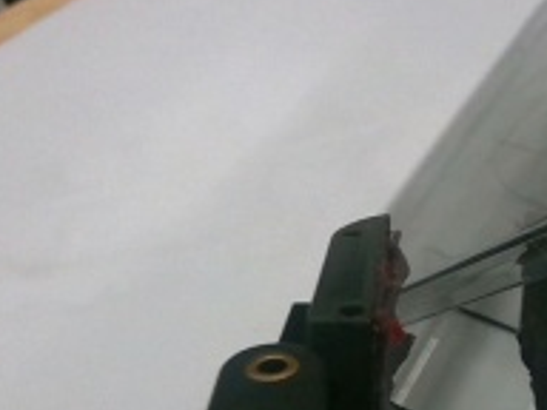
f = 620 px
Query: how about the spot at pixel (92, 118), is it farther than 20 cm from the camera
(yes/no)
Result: yes
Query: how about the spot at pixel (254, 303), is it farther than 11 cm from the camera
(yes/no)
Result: yes
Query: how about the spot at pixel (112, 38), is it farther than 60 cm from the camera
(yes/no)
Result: no
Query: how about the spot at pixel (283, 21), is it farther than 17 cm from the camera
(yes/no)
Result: yes
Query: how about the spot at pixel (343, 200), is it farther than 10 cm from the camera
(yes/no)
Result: yes
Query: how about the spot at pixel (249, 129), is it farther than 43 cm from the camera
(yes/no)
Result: no
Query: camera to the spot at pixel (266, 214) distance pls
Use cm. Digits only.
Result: 24.9
